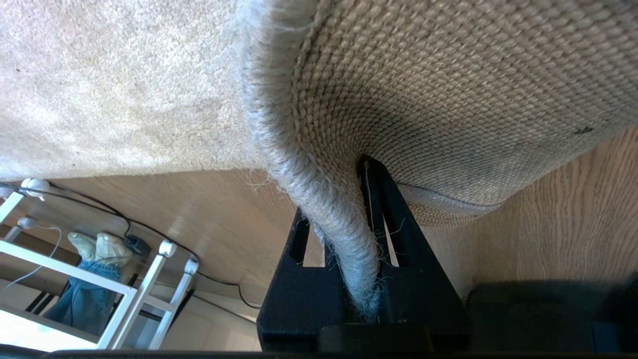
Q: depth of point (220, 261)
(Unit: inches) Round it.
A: around 40 inches
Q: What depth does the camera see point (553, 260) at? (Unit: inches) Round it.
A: around 17 inches
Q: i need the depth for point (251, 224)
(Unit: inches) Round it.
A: around 25 inches
